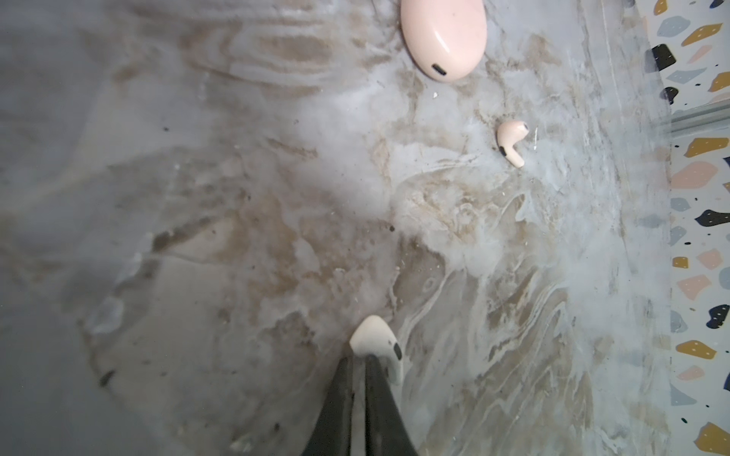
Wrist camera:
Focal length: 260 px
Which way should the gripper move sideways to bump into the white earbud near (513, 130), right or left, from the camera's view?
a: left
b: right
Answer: b
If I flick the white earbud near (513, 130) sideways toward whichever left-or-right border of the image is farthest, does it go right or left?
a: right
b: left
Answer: b
